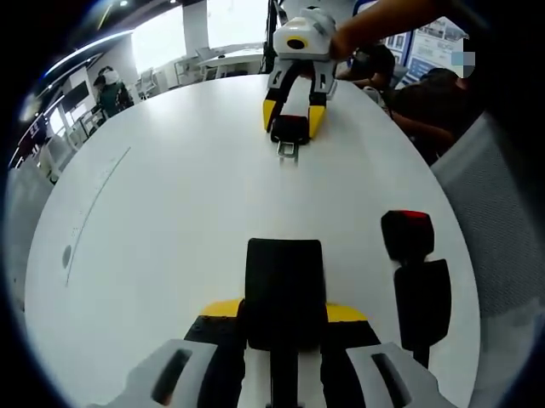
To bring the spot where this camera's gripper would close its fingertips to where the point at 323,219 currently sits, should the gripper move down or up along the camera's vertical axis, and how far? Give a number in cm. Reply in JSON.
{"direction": "up", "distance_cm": 5.5}

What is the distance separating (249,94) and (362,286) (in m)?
0.435

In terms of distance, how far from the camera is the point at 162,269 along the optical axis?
0.441 feet

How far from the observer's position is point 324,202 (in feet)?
0.576

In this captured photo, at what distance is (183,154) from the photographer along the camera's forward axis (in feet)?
0.730

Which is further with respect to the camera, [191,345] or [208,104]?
[208,104]

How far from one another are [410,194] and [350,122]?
17.1 centimetres

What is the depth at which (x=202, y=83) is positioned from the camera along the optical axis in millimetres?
476

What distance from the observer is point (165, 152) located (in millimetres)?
229

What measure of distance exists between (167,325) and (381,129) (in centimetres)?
41.7

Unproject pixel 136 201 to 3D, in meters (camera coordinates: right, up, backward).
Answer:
(-0.184, 0.019, -0.177)

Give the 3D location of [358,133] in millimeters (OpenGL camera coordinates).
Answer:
(129, 136, -255)

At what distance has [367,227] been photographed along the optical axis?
16.1cm

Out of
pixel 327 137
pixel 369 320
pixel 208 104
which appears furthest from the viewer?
pixel 208 104

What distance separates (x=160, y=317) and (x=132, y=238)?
0.314 feet

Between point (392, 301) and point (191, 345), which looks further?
point (392, 301)

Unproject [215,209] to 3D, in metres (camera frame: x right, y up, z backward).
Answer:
(-0.063, 0.006, -0.170)

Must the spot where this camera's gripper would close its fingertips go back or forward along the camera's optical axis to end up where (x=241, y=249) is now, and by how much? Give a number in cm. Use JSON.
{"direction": "forward", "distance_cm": 3.3}

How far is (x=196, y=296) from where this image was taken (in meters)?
0.125

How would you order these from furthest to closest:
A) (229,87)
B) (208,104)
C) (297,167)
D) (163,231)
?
(229,87)
(208,104)
(297,167)
(163,231)

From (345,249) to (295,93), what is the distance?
38.7cm

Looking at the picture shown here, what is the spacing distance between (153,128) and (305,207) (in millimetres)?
370

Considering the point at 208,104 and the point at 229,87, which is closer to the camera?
the point at 208,104

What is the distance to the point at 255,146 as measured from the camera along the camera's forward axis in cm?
22.5

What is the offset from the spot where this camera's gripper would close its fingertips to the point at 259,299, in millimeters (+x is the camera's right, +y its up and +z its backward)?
(-15, 11, 21)

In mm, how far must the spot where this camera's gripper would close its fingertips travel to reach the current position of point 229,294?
45

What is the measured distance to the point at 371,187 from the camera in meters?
0.189
